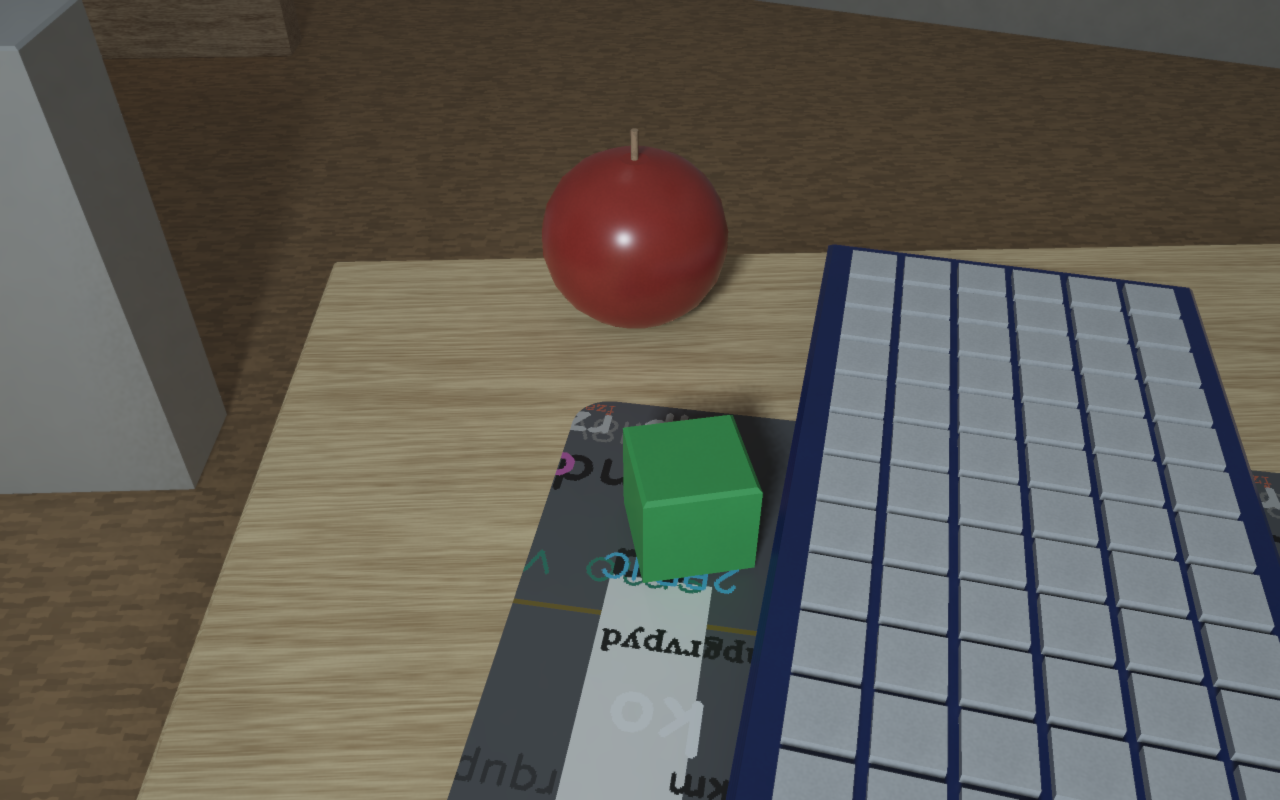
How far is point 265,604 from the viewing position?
0.874ft

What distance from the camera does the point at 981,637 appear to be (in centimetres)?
23.8

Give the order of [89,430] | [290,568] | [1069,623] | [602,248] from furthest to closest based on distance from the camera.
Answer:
1. [89,430]
2. [602,248]
3. [290,568]
4. [1069,623]

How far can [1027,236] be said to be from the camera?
2024mm

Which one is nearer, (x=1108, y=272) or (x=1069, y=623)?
(x=1069, y=623)

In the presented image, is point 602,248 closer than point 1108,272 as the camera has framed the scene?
Yes

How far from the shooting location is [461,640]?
258 mm

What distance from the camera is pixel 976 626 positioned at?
0.24 meters

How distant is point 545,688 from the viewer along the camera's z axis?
246 mm

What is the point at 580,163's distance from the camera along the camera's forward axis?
34.2 cm

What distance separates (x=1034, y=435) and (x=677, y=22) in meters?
2.90

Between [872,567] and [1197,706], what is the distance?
77 mm

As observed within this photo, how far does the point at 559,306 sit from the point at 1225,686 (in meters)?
0.24

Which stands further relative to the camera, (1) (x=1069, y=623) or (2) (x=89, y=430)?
(2) (x=89, y=430)

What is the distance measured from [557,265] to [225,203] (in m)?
2.02

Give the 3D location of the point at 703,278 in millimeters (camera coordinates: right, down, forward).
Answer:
(21, -41, 337)

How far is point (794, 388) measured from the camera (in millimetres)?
336

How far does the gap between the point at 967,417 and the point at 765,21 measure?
291.8 centimetres

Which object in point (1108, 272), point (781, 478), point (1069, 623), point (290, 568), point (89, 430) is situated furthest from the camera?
point (89, 430)

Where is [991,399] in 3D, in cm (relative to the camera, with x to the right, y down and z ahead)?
(10.7, 0.0, 30.4)

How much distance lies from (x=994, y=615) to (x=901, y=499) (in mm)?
42

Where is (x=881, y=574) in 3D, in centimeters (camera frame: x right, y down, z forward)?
(6.2, 4.5, 25.5)

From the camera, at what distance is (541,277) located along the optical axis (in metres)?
0.39
